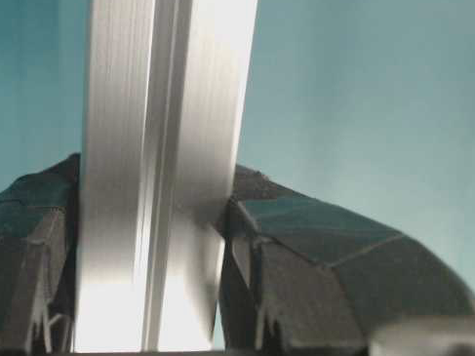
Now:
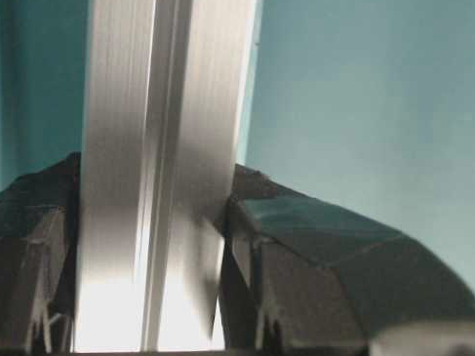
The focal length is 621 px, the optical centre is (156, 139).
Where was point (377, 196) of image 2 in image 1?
[294, 121]
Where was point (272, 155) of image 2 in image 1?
hidden
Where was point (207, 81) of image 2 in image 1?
moved
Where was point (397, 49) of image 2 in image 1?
[303, 27]
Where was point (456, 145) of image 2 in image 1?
[342, 88]
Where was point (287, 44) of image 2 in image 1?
hidden
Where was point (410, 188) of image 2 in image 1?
[314, 116]
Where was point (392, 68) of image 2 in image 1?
[300, 39]
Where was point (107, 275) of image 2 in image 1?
moved
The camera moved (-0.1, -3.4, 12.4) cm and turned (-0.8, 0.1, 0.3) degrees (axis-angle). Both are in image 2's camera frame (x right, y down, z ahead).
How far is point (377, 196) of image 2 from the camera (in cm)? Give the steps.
In image 1: (294, 121)
Lens distortion: small
Corrected for the turn = (294, 121) rotated by (0.8, -0.1, -0.3) degrees = (293, 112)
Disparity in x = 293 - 377 = -84 px
Pixels from centre = 293 - 156 = 137 px
Depth = (focal length * move right - pixels from centre * move ahead) / disparity = (621 * (-0.1) - 137 * 12.4) / (-84) = (-62.1 - 1698.8) / (-84) = -1760.9 / (-84) = 21.0 cm
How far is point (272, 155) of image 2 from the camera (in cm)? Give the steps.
In image 1: hidden, so can't triangulate
Depth ≈ 20.6 cm
